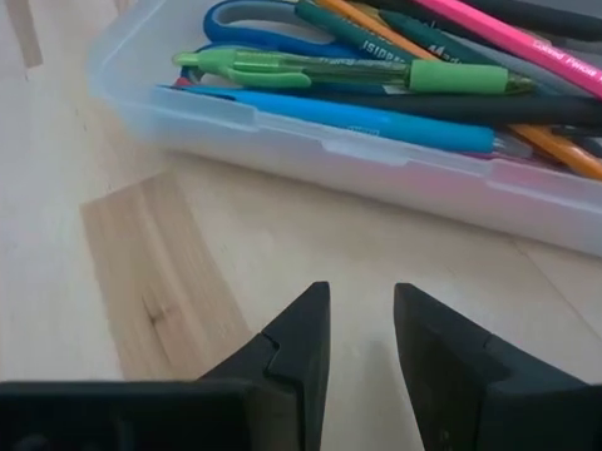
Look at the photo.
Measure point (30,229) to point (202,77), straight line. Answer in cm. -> 9.3 cm
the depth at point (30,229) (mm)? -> 159 mm
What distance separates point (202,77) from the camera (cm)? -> 18.3 cm
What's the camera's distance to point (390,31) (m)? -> 0.169 m
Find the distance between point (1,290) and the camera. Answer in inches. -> 5.8 in
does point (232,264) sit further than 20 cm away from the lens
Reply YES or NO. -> NO
